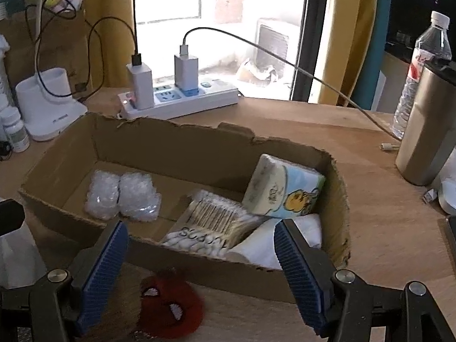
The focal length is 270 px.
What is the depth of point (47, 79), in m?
0.376
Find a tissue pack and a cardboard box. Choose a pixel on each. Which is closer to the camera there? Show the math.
Tissue pack: at (282, 190), depth ≈ 20.5 cm
Cardboard box: at (184, 159), depth ≈ 27.4 cm
Depths: 20.5 < 27.4
Closer: tissue pack
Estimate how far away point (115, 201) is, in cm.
22.6
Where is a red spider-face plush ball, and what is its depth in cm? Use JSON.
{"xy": [172, 307], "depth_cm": 15.8}
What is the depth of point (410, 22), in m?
1.056
